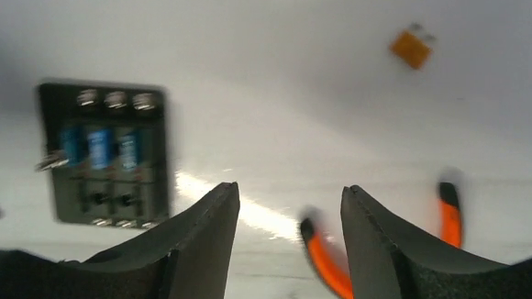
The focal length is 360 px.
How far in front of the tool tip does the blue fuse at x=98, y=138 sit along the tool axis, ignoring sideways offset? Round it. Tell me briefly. Close to 4 centimetres.
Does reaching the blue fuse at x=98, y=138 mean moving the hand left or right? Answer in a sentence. That's left.
